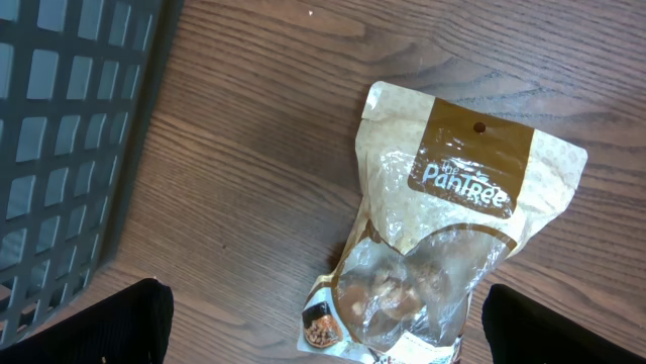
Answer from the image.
sensor-to-packet @ (469,177) distance ... 211 mm
the packet @ (469,177) L/R of the gripper ... Right
